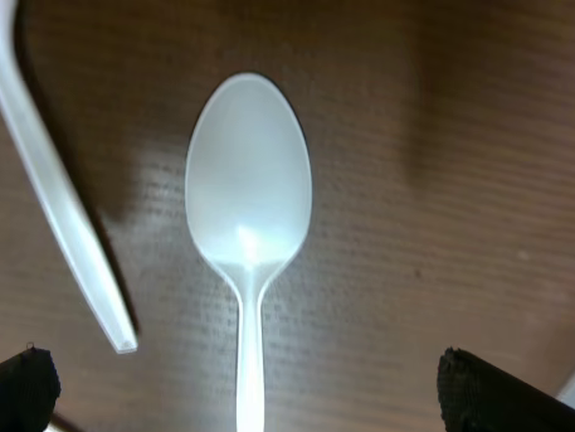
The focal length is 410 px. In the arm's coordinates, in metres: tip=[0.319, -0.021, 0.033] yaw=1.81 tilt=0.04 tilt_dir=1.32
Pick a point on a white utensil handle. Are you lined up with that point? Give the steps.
White utensil handle: at (64, 212)
Going straight down, the gripper lands at: (234, 269)
Gap right in the image ≈ -0.052 m
Gap up in the image ≈ 0.020 m
Image right, in the arm's axes = (cos(yaw), sin(yaw)) = (cos(1.81), sin(1.81)) = (-0.237, 0.972)
Image up, in the arm's axes = (-sin(yaw), cos(yaw)) = (-0.972, -0.237)
Move = gap right × image right + gap up × image up = -0.052 × (-0.237, 0.972) + 0.020 × (-0.972, -0.237) = (-0.007, -0.055) m
Goal = tip + move = (0.319, -0.021) + (-0.007, -0.055) = (0.312, -0.076) m
Length of the move = √((-0.007)² + (-0.055)²) = 0.055 m
Lined up (within 0.02 m)? 0.055 ≥ 0.02, so no
